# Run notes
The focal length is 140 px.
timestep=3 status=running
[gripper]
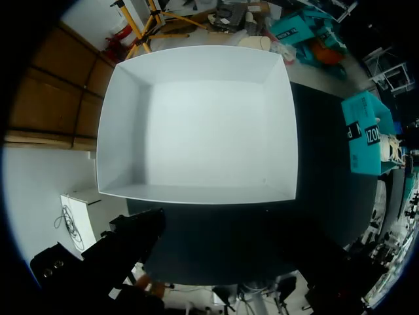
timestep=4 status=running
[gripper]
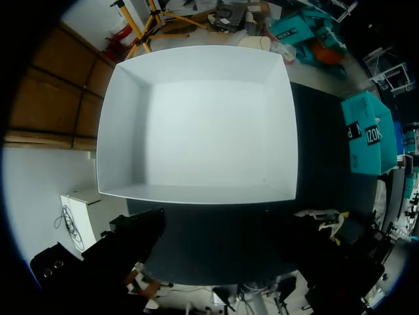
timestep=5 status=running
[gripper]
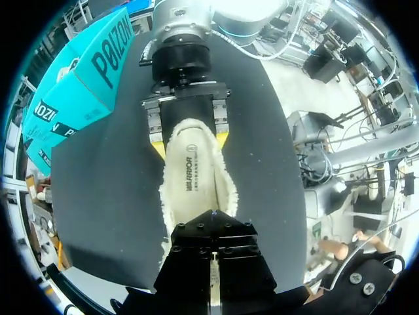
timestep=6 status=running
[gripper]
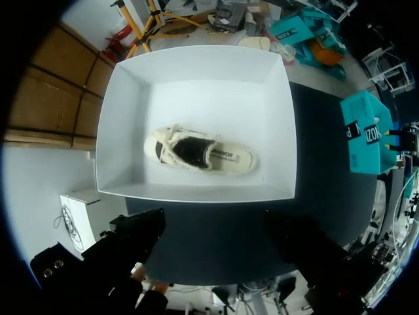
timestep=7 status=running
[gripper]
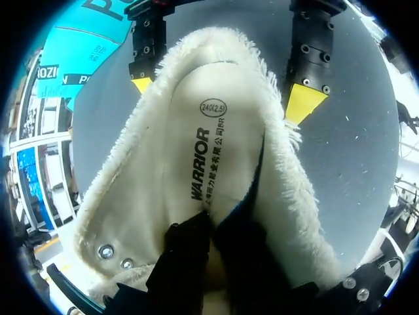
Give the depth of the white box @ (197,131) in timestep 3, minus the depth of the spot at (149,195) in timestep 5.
0.124 meters
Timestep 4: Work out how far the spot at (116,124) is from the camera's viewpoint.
approximately 0.256 meters
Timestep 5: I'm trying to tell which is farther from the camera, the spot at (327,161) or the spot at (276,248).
the spot at (327,161)
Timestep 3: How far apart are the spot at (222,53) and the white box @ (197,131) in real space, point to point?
approximately 0.200 meters
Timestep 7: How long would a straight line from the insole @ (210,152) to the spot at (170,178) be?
approximately 0.032 meters
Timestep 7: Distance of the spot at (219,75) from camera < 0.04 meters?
nope
